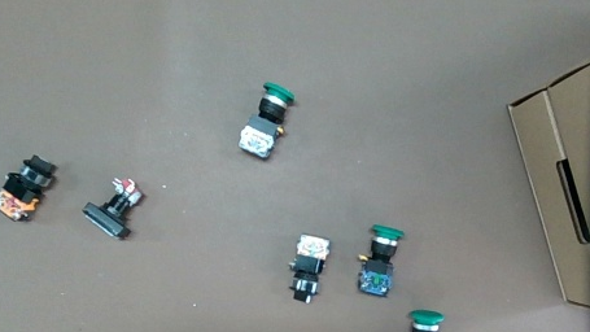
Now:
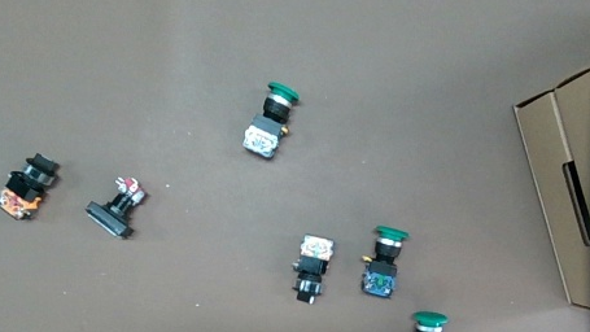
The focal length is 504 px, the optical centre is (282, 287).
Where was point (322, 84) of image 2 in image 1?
[317, 85]
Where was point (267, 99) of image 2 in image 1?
[263, 99]
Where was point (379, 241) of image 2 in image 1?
[375, 240]
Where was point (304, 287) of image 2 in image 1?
[300, 286]
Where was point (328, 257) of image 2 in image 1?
[324, 256]
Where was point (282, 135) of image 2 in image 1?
[277, 135]
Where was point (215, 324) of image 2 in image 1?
[213, 324]
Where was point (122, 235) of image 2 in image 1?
[119, 236]
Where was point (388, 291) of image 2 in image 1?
[384, 289]
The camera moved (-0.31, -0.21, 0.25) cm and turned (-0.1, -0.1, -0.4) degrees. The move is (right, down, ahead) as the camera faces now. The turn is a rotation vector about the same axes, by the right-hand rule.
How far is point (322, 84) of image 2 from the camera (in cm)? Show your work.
Match in image 1: (317, 85)
Lens distortion: small
Corrected for the turn = (317, 85) rotated by (0.1, 0.1, 0.4) degrees = (319, 84)
Parallax in x = 319 − 322 = -3 px, too small to triangulate
Depth by eye ≈ 56.7 cm
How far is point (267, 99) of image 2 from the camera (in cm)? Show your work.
Match in image 1: (263, 99)
Lens distortion: small
Corrected for the turn = (263, 99) rotated by (0.1, 0.1, 0.4) degrees = (265, 98)
Parallax in x = 265 − 267 = -2 px, too small to triangulate
Depth by eye ≈ 55.2 cm
